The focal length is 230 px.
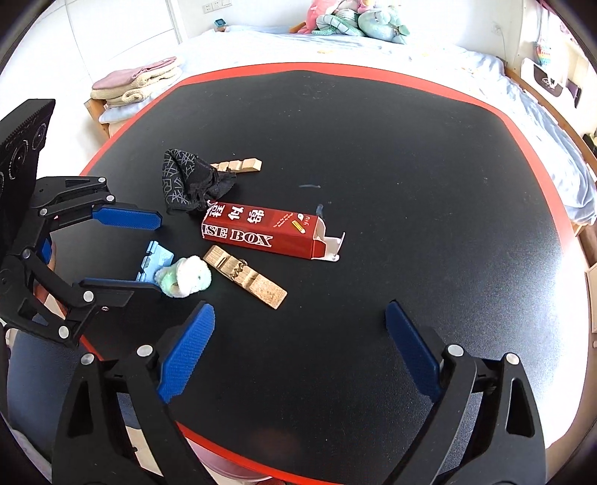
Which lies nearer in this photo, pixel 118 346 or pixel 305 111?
pixel 118 346

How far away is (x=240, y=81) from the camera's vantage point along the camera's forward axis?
313 millimetres

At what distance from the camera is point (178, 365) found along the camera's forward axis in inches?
2.71

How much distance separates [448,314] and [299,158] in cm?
16.0

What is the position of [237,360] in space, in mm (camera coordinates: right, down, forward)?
(-32, 63, 108)

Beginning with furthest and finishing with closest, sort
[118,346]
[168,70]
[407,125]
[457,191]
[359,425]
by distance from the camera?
[168,70] > [407,125] > [457,191] > [118,346] > [359,425]

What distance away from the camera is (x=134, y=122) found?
0.305 meters

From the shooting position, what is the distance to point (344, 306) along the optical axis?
0.119 m

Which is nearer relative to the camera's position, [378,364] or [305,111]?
[378,364]

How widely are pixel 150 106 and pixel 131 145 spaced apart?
16.4 centimetres

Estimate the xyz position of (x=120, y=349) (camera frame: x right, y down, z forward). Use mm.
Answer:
(-124, 75, 111)

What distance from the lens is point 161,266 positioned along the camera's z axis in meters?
0.133

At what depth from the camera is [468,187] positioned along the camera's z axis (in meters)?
0.153

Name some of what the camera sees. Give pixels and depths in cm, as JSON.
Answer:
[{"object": "red carton", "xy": [261, 232], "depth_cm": 13.3}, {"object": "blue clip", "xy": [156, 257], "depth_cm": 13.1}, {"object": "green-white fluffy wad", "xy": [185, 281], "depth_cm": 11.4}]

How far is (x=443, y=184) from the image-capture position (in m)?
0.157

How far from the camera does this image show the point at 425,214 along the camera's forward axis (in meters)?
0.144

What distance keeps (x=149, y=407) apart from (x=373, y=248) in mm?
135

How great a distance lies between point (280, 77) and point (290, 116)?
0.483 feet
